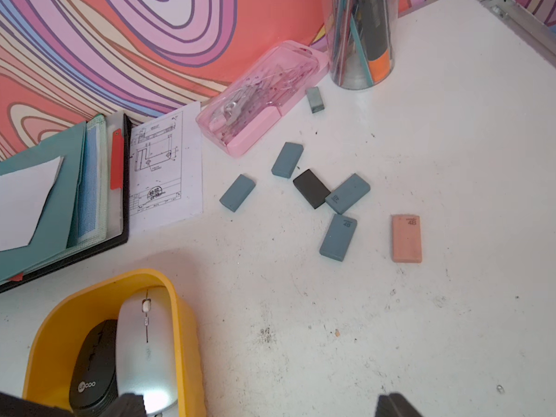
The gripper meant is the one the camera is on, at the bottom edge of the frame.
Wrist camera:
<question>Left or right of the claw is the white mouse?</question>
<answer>Left</answer>
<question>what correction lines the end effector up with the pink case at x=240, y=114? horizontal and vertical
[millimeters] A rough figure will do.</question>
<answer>44 millimeters to the left, then 31 millimeters up</answer>
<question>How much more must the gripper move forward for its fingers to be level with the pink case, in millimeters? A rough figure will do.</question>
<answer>About 421 millimeters</answer>
